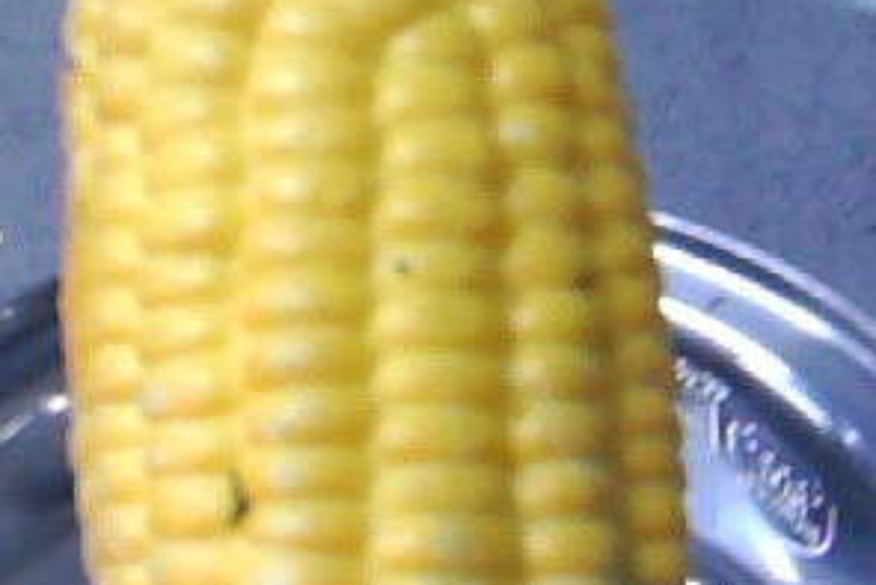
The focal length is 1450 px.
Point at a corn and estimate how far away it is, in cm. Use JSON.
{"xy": [378, 443], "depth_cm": 8.5}
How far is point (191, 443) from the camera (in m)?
0.088
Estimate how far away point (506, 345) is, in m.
0.087
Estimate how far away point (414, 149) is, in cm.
8.8
